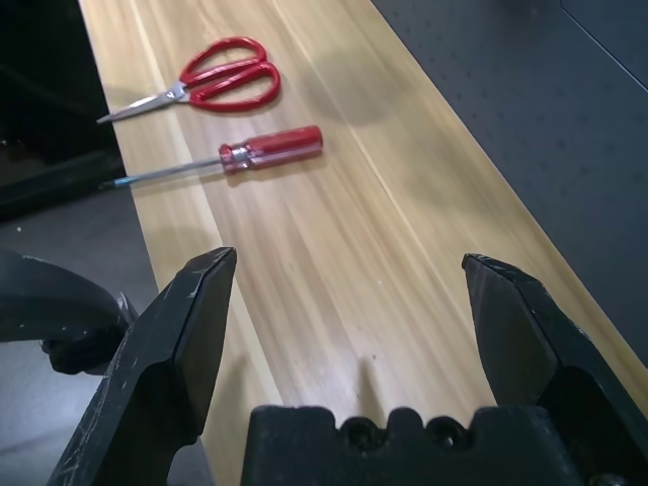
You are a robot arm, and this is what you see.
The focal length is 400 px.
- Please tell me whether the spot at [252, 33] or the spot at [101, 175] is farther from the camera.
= spot at [101, 175]
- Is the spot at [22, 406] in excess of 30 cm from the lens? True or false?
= true
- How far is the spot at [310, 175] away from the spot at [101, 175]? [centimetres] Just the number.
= 82.0
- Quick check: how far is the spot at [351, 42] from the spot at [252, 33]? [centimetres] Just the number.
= 10.2
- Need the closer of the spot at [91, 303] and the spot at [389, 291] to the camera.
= spot at [389, 291]
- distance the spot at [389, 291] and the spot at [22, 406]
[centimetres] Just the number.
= 88.7
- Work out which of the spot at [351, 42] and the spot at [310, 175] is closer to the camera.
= spot at [310, 175]
